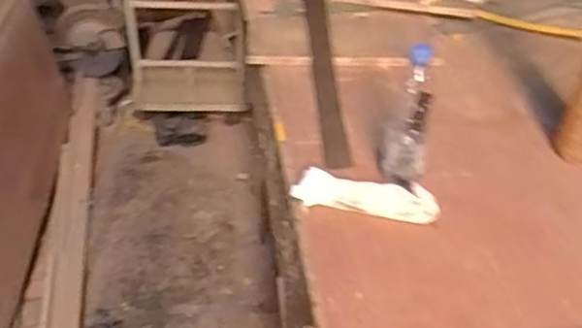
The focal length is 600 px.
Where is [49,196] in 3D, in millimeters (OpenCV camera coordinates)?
(-820, 110, 2048)

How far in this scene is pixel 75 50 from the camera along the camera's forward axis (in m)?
2.653

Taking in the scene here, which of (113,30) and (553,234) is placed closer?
(553,234)

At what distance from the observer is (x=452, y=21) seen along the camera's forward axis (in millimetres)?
1480

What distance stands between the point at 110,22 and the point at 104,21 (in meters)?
0.052

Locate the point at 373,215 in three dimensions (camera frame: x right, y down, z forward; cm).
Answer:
(12.6, 7.9, 91.4)

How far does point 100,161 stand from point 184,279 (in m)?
0.677

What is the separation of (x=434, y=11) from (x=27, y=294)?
1443 mm

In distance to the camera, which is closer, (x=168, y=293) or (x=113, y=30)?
(x=168, y=293)

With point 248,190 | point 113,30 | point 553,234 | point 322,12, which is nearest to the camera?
point 553,234

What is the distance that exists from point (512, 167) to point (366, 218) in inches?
12.65

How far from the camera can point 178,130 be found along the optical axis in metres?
2.580

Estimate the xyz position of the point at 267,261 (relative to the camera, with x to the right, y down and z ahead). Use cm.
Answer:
(-8.1, 33.2, 205.2)

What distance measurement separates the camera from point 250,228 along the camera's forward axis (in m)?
2.114

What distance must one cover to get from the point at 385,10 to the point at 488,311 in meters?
0.949

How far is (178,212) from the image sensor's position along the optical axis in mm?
2255

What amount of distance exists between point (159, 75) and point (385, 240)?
1.940m

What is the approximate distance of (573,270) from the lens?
0.858m

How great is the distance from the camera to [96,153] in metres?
2.412

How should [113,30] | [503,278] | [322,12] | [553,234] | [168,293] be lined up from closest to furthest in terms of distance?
1. [503,278]
2. [553,234]
3. [322,12]
4. [168,293]
5. [113,30]

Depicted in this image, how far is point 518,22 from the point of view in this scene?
4.844 feet

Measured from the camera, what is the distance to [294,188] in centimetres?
95.1

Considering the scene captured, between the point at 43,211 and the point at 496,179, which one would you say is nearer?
the point at 496,179
